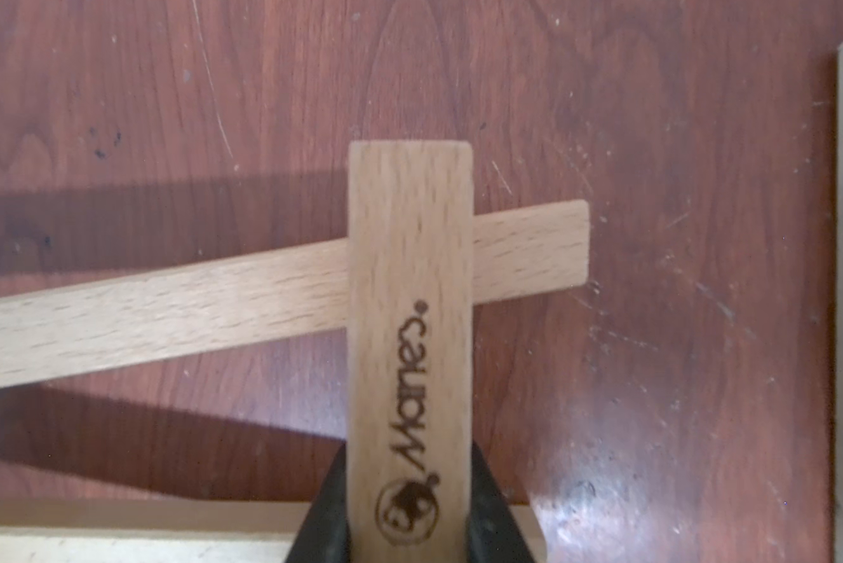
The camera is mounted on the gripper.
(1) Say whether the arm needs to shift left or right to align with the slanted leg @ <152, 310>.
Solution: left
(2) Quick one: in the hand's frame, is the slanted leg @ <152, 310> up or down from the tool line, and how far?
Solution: 1.1in up
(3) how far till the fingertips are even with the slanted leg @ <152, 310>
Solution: 0.6in
